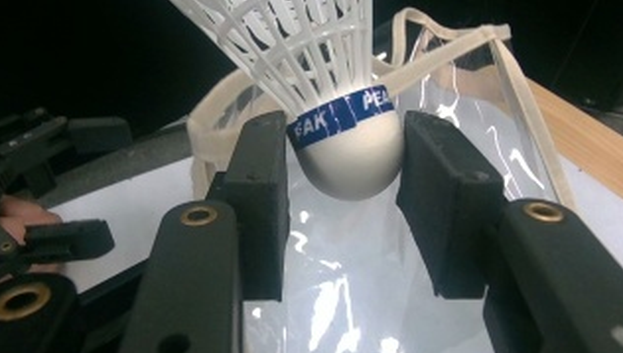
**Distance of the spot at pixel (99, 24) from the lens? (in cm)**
79.2cm.

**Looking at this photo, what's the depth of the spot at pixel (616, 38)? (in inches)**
48.0in.

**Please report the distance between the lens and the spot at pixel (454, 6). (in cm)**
146.8cm.

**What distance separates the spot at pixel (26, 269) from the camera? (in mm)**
230mm.

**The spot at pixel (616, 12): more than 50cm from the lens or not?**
Yes.

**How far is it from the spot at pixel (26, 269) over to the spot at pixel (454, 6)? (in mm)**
1540mm.

